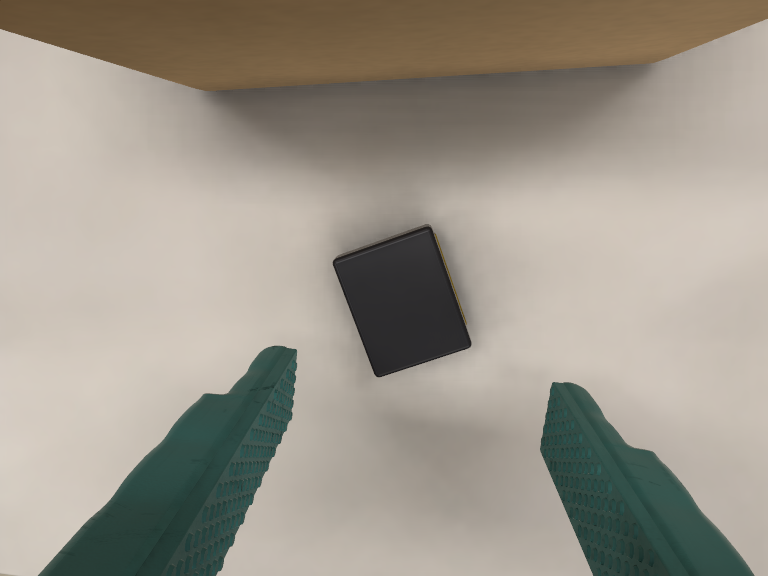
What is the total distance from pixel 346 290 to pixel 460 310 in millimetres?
44

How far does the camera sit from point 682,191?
9.67 inches

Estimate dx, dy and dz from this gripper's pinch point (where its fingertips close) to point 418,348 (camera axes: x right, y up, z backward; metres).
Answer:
(0.002, 0.013, -0.040)

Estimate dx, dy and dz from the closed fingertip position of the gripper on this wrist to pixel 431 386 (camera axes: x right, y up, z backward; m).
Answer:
(0.008, -0.005, -0.062)

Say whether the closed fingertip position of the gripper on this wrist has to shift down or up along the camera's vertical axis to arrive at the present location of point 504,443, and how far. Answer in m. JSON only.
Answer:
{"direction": "down", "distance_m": 0.030}

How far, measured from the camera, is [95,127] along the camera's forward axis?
25.2 centimetres

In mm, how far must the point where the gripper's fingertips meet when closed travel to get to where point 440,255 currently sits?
59

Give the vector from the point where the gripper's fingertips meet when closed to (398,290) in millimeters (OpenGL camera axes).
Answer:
(-6, 35, -36)

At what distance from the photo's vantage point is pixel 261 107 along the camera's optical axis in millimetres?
248

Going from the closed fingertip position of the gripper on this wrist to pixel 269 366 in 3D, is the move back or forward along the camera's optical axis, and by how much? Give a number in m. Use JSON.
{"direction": "back", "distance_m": 0.022}

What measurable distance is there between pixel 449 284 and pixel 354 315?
0.038m

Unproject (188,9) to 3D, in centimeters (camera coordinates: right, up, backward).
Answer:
(-3.5, 5.1, -11.6)

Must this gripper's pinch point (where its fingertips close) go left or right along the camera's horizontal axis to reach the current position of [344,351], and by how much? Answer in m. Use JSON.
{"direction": "left", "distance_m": 0.028}

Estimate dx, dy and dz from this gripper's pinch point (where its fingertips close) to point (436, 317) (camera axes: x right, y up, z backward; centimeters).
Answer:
(0.9, 2.5, -3.7)

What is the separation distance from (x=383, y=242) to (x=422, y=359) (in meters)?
0.048

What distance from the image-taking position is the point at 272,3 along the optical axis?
11.5 centimetres

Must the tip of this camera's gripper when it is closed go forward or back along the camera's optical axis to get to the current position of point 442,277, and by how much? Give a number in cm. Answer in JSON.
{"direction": "forward", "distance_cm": 3.4}

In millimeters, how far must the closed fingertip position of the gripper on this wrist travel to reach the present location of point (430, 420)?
69

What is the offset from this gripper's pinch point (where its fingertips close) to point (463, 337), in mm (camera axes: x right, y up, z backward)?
(19, 17, -38)

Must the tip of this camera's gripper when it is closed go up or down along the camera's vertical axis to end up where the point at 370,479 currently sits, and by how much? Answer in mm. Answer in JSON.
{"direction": "down", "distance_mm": 47}
